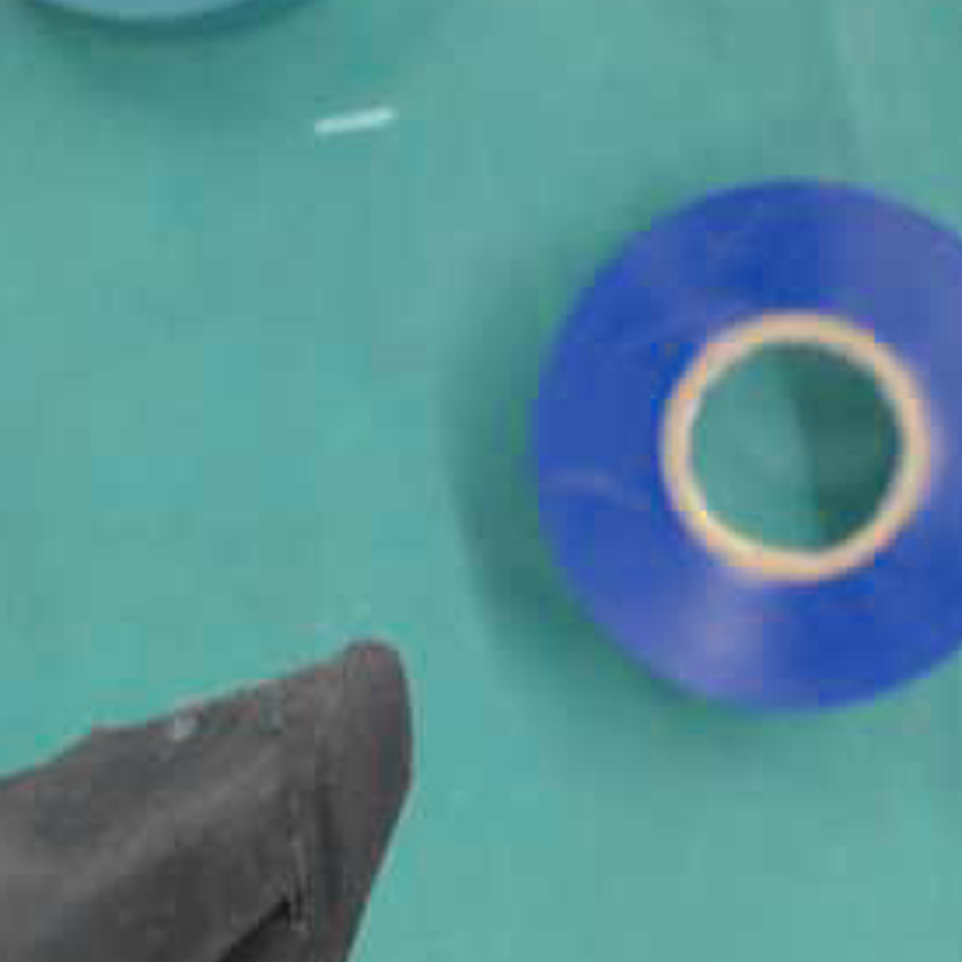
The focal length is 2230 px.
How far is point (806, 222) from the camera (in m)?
0.318
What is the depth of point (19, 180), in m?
0.332
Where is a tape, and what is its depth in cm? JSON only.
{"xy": [830, 271], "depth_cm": 31.8}
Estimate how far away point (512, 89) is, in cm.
33.4
